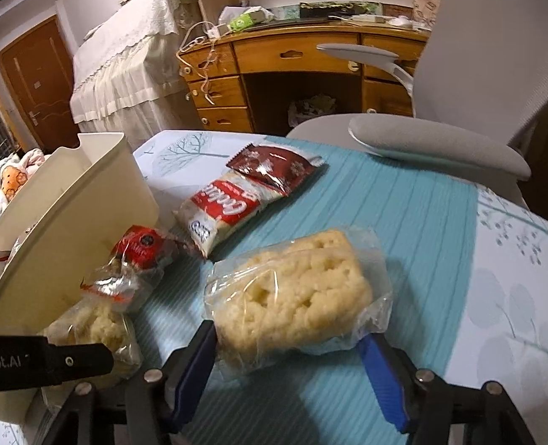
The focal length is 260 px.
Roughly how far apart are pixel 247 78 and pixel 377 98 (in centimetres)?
54.6

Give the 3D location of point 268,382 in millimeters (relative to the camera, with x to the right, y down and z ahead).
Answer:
(-4, 85, 119)

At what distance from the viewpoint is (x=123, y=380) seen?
0.120 metres

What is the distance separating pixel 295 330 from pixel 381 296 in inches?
1.68

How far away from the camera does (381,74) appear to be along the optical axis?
67.1 cm

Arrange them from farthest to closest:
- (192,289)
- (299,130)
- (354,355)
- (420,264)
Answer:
(299,130) → (192,289) → (420,264) → (354,355)

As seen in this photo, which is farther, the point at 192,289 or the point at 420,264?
the point at 192,289

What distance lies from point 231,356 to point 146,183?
16.8cm

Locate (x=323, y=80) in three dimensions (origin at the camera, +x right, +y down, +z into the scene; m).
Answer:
(0.253, -0.786, 1.242)

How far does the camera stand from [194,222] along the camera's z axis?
0.193 meters

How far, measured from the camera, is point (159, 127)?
1273mm

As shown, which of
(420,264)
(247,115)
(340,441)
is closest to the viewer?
(340,441)

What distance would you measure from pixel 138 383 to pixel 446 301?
0.163 metres

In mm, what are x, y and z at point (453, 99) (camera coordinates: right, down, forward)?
(372, -282, 408)

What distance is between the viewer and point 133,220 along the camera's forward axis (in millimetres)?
195

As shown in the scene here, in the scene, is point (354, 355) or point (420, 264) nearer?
point (354, 355)

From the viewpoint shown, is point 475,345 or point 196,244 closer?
point 475,345

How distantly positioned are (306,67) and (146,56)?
803 millimetres

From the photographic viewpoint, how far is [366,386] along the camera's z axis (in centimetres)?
10.7

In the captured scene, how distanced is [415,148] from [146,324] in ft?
0.855

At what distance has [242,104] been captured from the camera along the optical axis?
3.476 feet

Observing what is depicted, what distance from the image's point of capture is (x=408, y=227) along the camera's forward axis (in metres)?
0.169

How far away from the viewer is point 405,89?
660 millimetres
